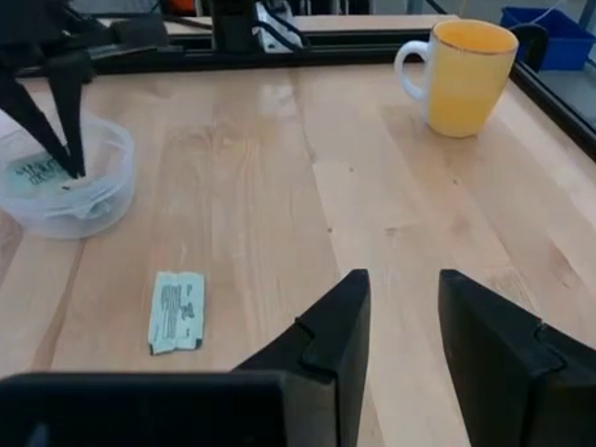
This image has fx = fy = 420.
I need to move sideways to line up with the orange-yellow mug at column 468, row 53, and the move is 3 in to the right.
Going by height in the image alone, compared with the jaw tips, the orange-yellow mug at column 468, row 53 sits higher.
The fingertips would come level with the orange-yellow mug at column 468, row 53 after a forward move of 12 in.
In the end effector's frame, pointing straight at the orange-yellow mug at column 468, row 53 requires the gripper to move up.
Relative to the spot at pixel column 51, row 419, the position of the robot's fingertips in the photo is higher.
